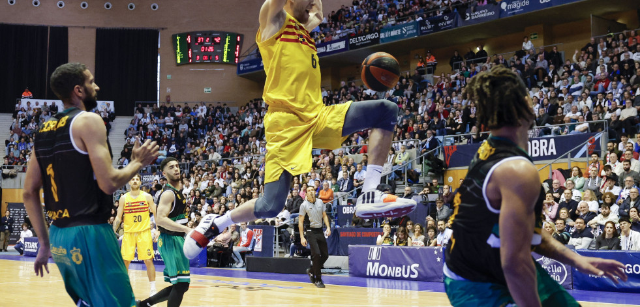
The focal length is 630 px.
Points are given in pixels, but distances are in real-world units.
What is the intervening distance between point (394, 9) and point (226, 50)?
37.6 ft

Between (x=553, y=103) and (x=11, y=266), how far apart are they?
600 inches

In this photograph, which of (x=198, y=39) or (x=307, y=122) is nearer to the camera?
(x=307, y=122)

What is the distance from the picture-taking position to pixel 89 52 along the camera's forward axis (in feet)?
112

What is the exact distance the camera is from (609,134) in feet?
46.3

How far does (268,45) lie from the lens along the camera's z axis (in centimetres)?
514

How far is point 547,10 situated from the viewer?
69.6 ft

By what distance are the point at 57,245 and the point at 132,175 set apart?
653mm

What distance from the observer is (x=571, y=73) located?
58.1ft

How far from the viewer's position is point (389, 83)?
5.39 metres

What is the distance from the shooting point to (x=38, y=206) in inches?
154

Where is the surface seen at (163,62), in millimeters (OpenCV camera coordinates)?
(-8583, -4971, 34531)

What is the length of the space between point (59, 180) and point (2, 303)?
7.04 metres

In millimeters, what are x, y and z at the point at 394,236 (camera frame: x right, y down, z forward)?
(1604, 1801, 13586)

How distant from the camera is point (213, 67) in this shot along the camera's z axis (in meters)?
34.3

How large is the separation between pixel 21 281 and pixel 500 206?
507 inches

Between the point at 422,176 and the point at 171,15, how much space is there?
22.2m

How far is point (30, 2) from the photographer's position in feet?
111

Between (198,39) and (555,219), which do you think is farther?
(198,39)

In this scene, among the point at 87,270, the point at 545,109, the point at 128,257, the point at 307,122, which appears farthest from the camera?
the point at 545,109

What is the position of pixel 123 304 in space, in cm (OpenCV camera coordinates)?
(-112, 86, 359)

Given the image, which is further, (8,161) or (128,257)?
(8,161)

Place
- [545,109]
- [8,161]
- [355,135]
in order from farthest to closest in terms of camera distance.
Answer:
1. [8,161]
2. [355,135]
3. [545,109]
